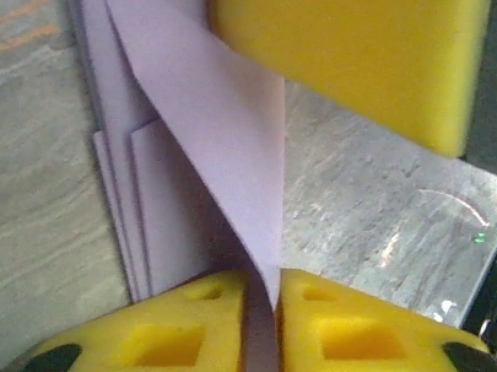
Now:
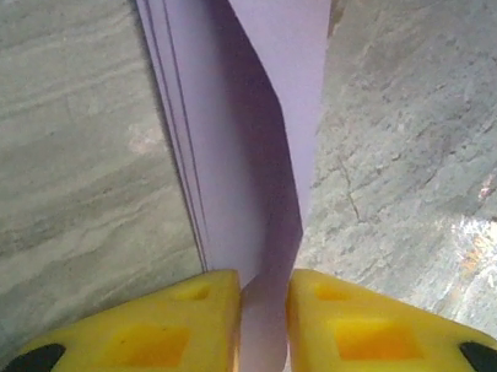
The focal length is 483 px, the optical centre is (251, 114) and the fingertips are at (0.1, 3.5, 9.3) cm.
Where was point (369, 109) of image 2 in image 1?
[298, 236]
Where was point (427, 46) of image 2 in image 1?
[349, 169]
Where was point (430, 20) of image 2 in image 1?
[352, 147]
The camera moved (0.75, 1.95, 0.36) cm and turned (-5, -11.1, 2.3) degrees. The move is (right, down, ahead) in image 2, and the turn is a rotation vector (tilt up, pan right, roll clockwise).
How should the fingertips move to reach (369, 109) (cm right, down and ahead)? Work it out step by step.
In image 1: (298, 236)
Lens distortion: small
Without the rotation = (298, 236) rotated by (5, 11.1, -2.3) degrees = (398, 192)
Disparity in y = 192 - 109 = 83 px
Pixels from centre = 192 - 114 = 78 px
Depth = (focal length * move down - pixels from centre * move ahead) / disparity = (483 * 1.95 - 78 * 0.36) / 83 = (941.85 - 28.08) / 83 = 913.77 / 83 = 11.0 cm
Right of the camera = (x - centre x) * depth / focal length = (369 - 251) * 11.0 / 483 = 2.7 cm
Down from the camera = (y - centre y) * depth / focal length = (109 - 114) * 11.0 / 483 = -0.1 cm
Offset = (right, down, depth) - fingertips = (2.7, -0.1, 11.0) - (0.1, 3.5, 9.3) = (2.6, -3.6, 1.7) cm
Would the fingertips close on that exact spot? no
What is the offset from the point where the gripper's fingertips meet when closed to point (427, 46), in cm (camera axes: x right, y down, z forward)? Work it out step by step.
In image 1: (349, 169)
Lens distortion: small
Without the rotation = (349, 169) rotated by (5, 11.1, -2.3) degrees = (452, 122)
Disparity in y = 122 - 46 = 76 px
Pixels from centre = 122 - 114 = 8 px
Depth = (focal length * move down - pixels from centre * move ahead) / disparity = (483 * 1.95 - 8 * 0.36) / 76 = (941.85 - 2.88) / 76 = 938.97 / 76 = 12.4 cm
Right of the camera = (x - centre x) * depth / focal length = (427 - 251) * 12.4 / 483 = 4.5 cm
Down from the camera = (y - centre y) * depth / focal length = (46 - 114) * 12.4 / 483 = -1.7 cm
Offset = (right, down, depth) - fingertips = (4.5, -1.7, 12.4) - (0.1, 3.5, 9.3) = (4.4, -5.2, 3.1) cm
Would the fingertips close on that exact spot? no
